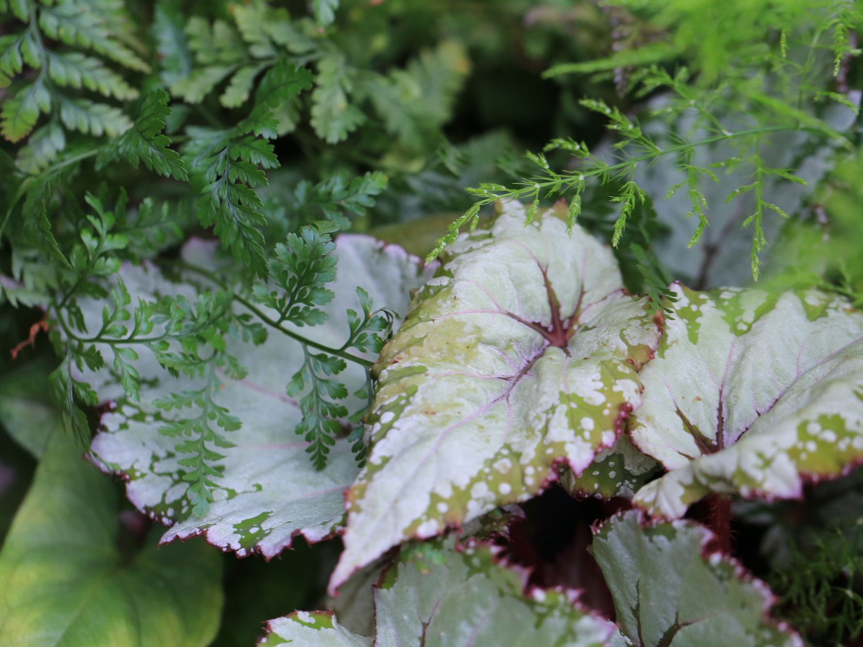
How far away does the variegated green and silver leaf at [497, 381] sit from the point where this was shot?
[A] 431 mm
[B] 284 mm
B
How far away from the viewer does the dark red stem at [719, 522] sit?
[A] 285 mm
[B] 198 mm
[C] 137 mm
A
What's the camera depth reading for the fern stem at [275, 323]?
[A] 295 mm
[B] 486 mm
A
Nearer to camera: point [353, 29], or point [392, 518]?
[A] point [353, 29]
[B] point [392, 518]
B
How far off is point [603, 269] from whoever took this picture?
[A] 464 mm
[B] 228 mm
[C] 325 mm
C
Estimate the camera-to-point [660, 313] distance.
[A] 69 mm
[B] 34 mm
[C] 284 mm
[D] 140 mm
C
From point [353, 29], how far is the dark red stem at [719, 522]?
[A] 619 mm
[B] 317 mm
B
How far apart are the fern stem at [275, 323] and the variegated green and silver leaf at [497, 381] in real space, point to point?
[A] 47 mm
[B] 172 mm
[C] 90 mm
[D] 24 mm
C
